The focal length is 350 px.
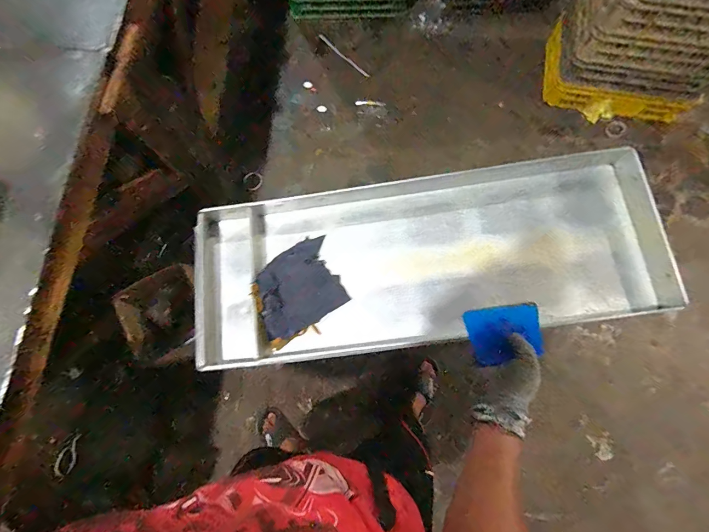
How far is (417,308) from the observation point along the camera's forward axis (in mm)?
761

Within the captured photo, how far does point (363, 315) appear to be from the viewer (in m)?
0.78

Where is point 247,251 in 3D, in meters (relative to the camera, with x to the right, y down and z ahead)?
(-0.252, -0.033, 0.826)

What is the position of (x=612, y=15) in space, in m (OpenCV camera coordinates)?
(0.997, -0.971, 1.374)

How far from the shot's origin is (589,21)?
1495 mm

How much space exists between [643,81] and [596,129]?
24.8 centimetres

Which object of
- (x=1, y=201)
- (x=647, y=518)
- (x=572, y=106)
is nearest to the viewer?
(x=1, y=201)

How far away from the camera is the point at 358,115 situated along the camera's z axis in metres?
1.68

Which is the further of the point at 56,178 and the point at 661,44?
the point at 661,44

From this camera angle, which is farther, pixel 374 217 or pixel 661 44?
pixel 661 44

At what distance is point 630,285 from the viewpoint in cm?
76.8

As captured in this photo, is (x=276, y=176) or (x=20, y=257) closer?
(x=20, y=257)

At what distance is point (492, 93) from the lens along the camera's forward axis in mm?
1927

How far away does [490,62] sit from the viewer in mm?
1896

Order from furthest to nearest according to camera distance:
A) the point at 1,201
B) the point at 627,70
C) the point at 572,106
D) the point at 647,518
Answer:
the point at 572,106 > the point at 627,70 > the point at 647,518 > the point at 1,201

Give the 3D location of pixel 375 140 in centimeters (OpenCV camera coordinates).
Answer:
(10.4, -63.7, 178.7)

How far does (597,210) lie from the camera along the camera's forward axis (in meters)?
0.79

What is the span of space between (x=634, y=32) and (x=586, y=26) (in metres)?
0.21

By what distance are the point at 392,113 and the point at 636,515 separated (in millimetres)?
1952

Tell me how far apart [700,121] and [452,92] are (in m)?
1.35

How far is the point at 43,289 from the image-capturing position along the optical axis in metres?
0.67

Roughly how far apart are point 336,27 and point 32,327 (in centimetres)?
182.3

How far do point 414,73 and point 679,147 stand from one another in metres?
1.52
